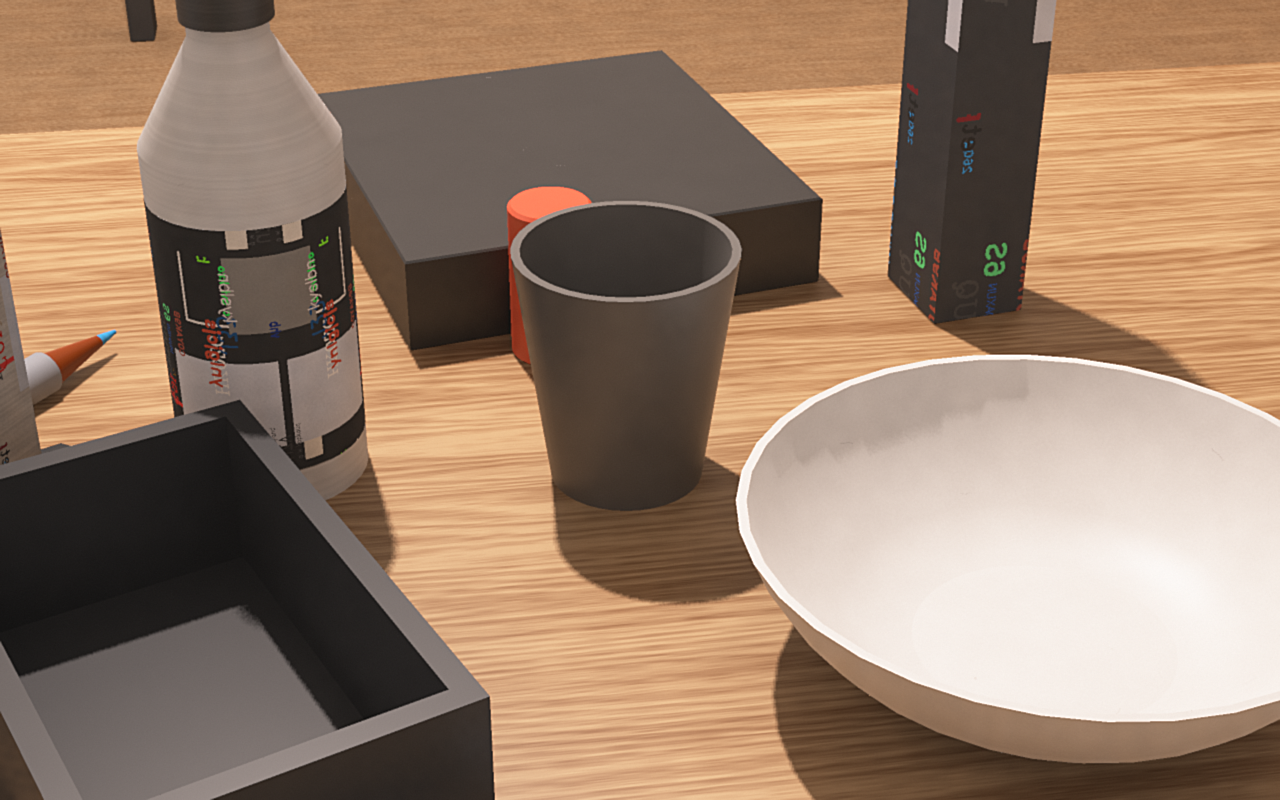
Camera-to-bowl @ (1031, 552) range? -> approximately 0.628m
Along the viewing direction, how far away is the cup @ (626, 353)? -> approximately 0.617m
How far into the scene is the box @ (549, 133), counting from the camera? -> approximately 0.845m
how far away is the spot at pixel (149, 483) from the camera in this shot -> approximately 0.598m
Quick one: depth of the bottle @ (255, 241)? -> approximately 0.606m
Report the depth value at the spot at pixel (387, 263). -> approximately 0.768m
